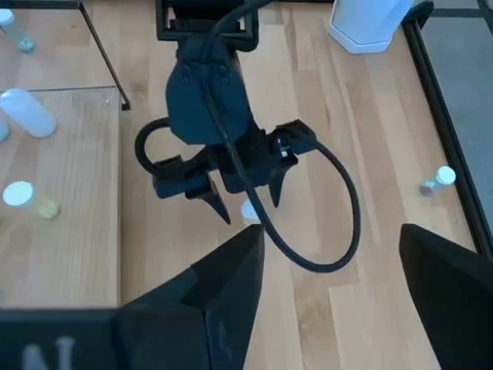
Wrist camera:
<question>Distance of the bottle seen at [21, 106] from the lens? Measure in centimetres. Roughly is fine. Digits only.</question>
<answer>38</answer>
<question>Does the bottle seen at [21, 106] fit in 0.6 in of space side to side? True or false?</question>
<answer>False</answer>
